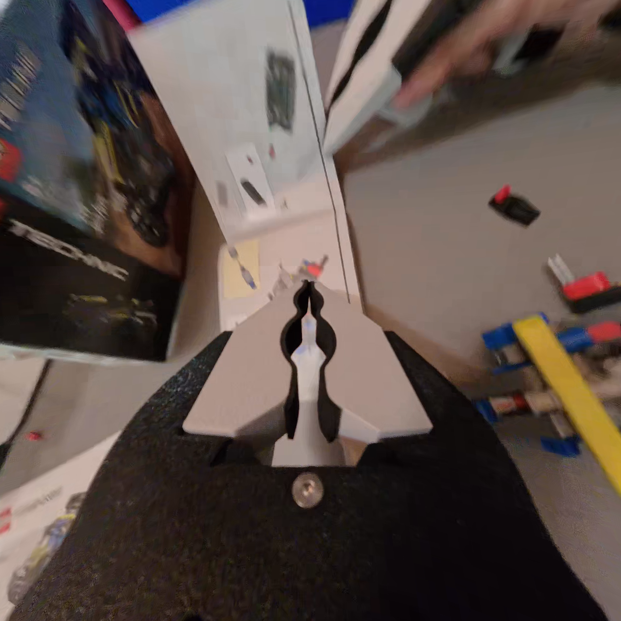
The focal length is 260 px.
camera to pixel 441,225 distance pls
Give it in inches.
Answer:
Approximately 6.9 in.
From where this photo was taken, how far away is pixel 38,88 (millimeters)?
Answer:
I'd say 143 mm.
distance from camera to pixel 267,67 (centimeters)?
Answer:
Maybe 16.2 cm.
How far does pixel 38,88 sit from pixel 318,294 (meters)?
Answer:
About 0.193 m, straight-line.
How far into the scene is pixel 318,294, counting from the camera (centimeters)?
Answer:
Its depth is about 12.0 cm.
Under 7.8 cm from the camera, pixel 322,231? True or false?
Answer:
false
